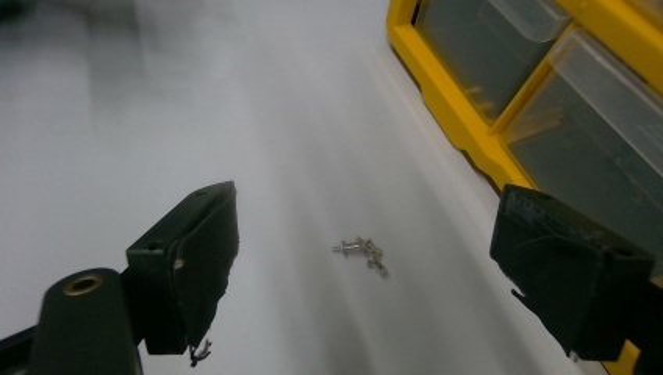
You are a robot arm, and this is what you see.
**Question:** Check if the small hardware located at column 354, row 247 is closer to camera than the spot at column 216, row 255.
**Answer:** no

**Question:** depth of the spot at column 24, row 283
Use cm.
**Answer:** 18.2 centimetres

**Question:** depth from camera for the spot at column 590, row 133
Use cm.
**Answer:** 16.5 centimetres

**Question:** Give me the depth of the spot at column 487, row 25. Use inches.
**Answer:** 8.2 inches

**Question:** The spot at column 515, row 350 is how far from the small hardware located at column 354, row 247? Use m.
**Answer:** 0.103 metres

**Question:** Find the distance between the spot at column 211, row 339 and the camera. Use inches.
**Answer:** 6.9 inches

